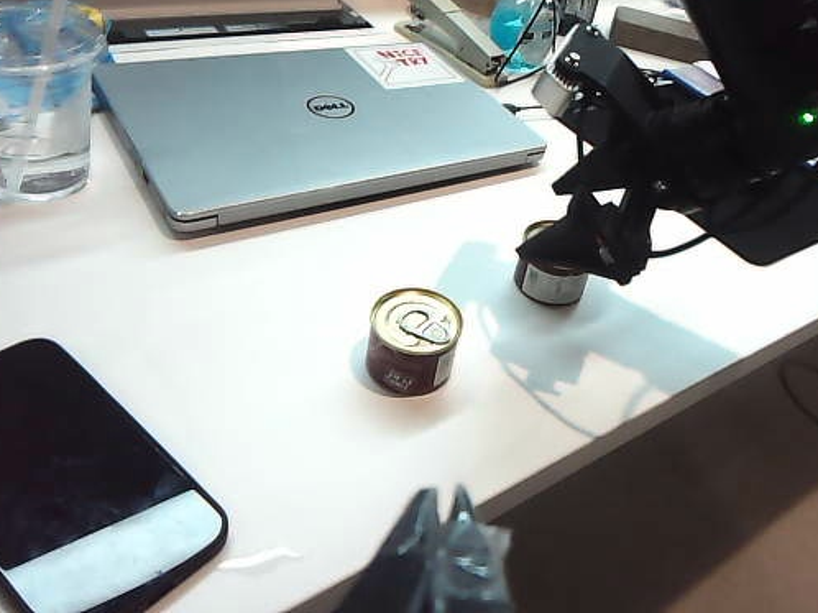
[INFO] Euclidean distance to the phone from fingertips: 310 millimeters
